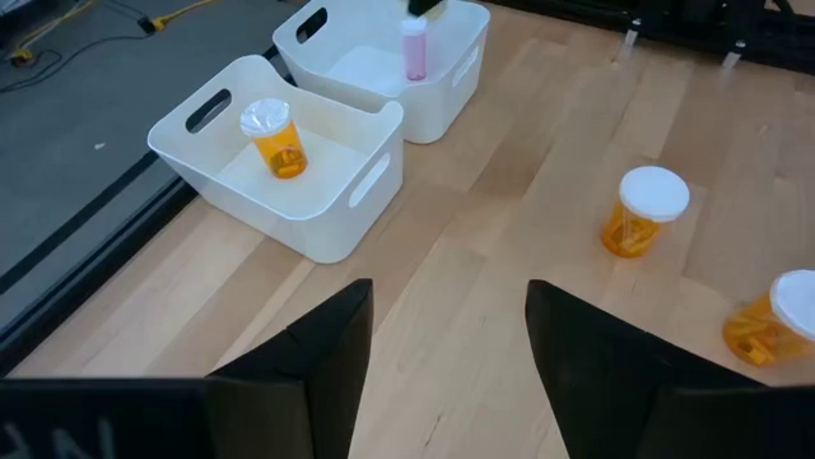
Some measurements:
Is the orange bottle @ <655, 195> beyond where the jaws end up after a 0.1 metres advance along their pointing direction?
Yes.
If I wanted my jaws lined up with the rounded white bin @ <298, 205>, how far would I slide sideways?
That's 0.12 metres to the left.
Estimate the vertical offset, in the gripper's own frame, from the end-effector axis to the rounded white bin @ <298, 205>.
The up/down move of the end effector in its own frame that lines it up with the rounded white bin @ <298, 205> is 0.06 metres down.
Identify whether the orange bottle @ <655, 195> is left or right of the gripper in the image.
I'd say right.
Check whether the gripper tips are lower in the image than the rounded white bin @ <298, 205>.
Yes.
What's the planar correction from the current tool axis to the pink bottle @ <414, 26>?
You'd go 0.01 metres to the left and 0.11 metres up.
